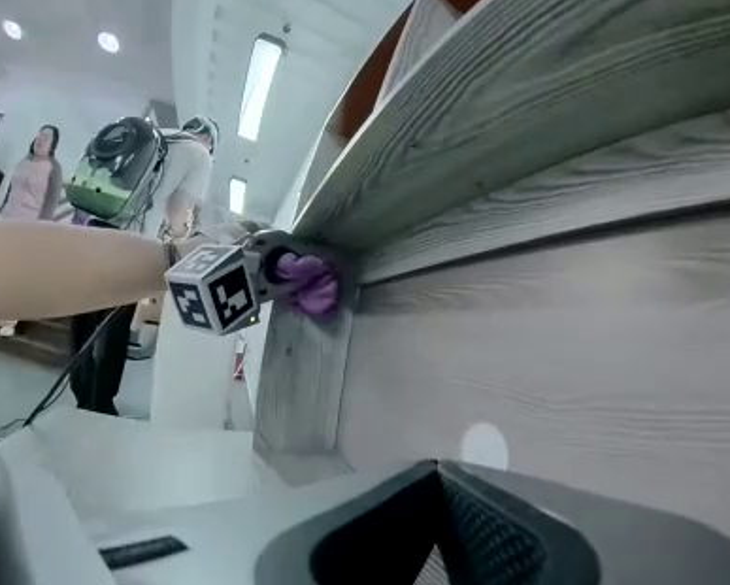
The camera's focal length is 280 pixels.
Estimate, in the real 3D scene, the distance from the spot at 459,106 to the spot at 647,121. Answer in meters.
about 0.114 meters
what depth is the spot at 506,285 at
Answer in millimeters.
about 191 millimeters
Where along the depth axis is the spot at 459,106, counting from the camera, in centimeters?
about 14.9 centimeters
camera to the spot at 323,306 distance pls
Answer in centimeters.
about 43.0 centimeters
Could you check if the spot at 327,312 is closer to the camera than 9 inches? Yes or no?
no
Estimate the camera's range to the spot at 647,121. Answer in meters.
about 0.098 meters
